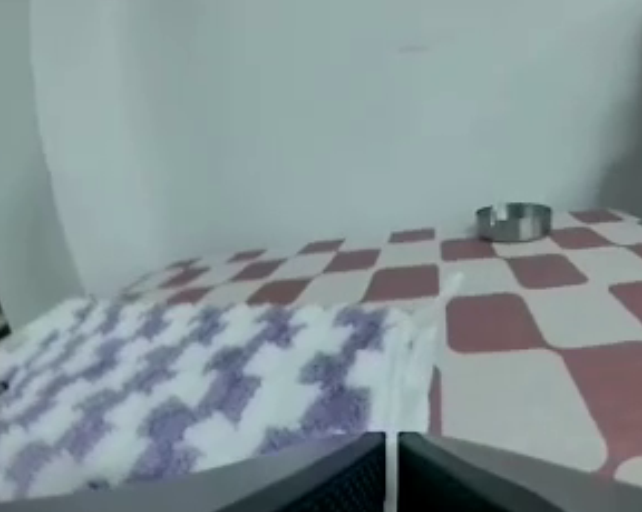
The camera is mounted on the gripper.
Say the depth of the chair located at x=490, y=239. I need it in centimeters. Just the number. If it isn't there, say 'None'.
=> None
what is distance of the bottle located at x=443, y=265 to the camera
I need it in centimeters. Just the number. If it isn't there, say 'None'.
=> None
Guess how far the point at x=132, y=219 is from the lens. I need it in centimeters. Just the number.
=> 66.2
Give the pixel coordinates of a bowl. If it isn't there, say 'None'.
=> x=513, y=223
